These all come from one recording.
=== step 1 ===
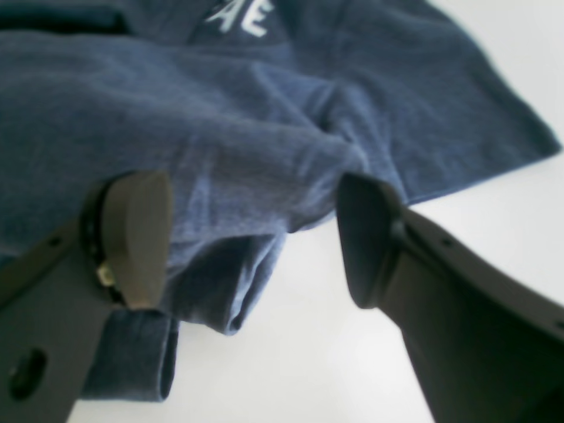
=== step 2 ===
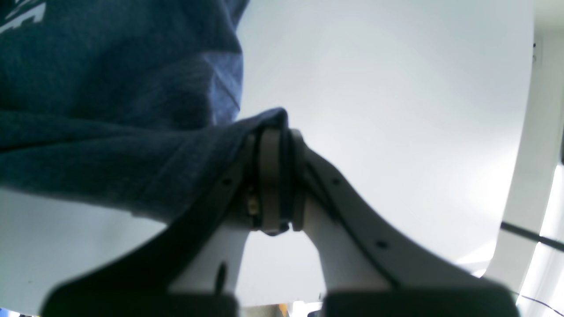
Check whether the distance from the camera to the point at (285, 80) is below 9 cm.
No
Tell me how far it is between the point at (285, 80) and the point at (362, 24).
About 9.7 cm
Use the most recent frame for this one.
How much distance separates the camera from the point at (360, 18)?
About 22.9 cm
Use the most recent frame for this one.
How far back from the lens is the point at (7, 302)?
About 17.3 cm
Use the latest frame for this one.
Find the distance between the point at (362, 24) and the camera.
About 23.1 cm
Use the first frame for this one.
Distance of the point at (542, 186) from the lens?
About 23.2 cm
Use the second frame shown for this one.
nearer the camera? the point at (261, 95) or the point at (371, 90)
The point at (261, 95)
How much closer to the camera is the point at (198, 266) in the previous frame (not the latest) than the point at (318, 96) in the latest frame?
6.2 cm
